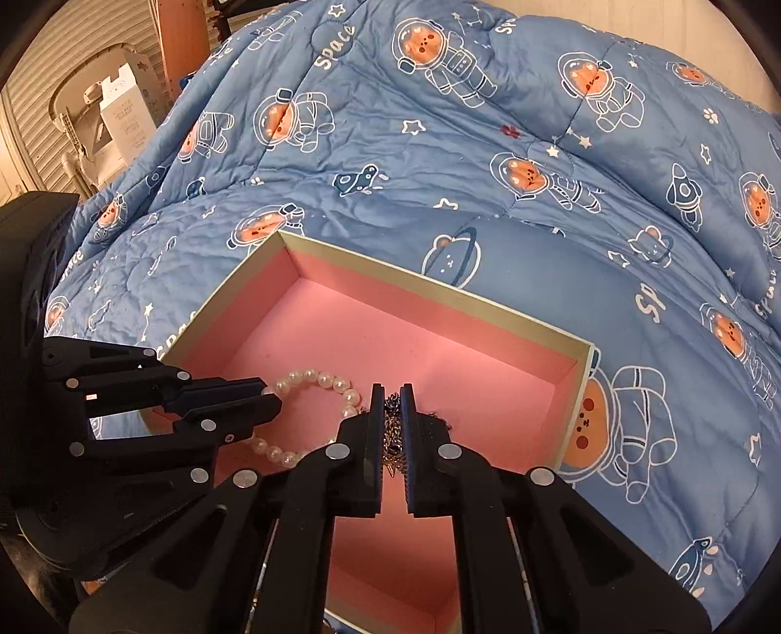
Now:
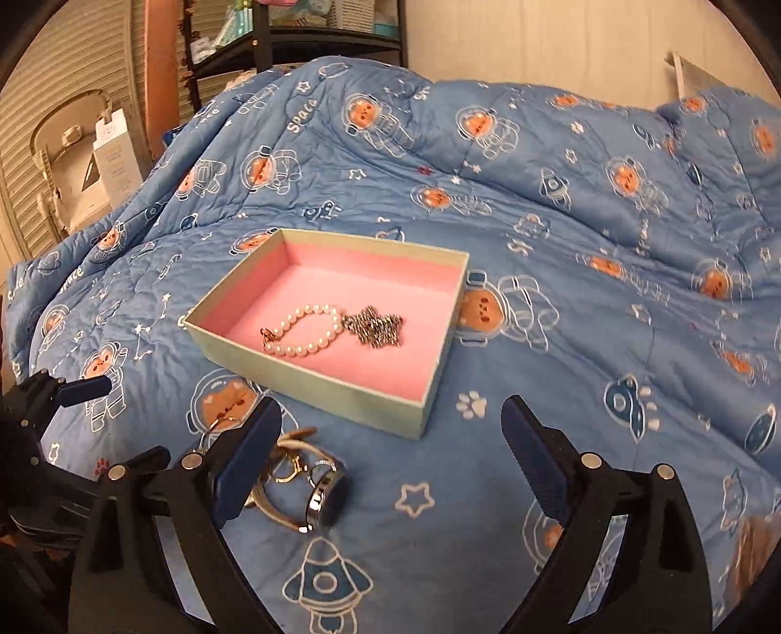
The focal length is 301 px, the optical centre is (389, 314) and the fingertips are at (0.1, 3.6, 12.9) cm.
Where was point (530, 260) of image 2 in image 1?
[661, 333]
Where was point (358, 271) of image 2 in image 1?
[399, 312]
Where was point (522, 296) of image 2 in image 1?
[641, 403]
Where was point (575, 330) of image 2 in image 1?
[686, 471]
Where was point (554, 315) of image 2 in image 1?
[671, 446]
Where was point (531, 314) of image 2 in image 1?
[645, 440]
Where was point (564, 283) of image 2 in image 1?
[693, 385]
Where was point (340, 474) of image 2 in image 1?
out of view
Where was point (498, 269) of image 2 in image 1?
[619, 345]
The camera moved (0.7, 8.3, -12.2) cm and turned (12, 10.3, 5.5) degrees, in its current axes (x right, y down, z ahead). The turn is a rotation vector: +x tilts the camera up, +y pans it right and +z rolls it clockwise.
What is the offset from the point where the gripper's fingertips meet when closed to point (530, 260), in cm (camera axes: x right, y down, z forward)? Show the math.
In image 1: (661, 333)
Lens distortion: large, but it has little effect on this depth
With the camera's turn undone = (661, 333) rotated by (-12, -10.3, -5.5) degrees = (584, 370)
Disparity in y = 370 - 260 = 110 px
Pixels from centre = 370 - 314 = 56 px
Depth = (focal length * move down - pixels from centre * move ahead) / disparity = (301 * 8.3 - 56 * (-12.2)) / 110 = (2498.3 - (-683.2)) / 110 = 3181.5 / 110 = 28.9 cm
Right of the camera ≈ 14.8 cm
Down from the camera ≈ -5.7 cm
Offset = (right, down, depth) - fingertips = (14.8, -5.7, 28.9) - (0.1, 3.6, 12.9) = (14.7, -9.3, 16.0) cm
Between the fingers? no
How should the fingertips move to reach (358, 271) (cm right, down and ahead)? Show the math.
In image 1: (399, 312)
Lens distortion: small
With the camera's turn undone = (399, 312) rotated by (-12, -10.3, -5.5) degrees = (347, 378)
Disparity in y = 378 - 271 = 107 px
Pixels from centre = 378 - 314 = 64 px
Depth = (focal length * move down - pixels from centre * move ahead) / disparity = (301 * 8.3 - 64 * (-12.2)) / 107 = (2498.3 - (-780.8)) / 107 = 3279.1 / 107 = 30.6 cm
Right of the camera = (x - centre x) * depth / focal length = (358 - 389) * 30.6 / 301 = -3.2 cm
Down from the camera = (y - centre y) * depth / focal length = (271 - 314) * 30.6 / 301 = -4.4 cm
Offset = (right, down, depth) - fingertips = (-3.2, -4.4, 30.6) - (0.1, 3.6, 12.9) = (-3.3, -8.0, 17.7) cm
Between the fingers? no
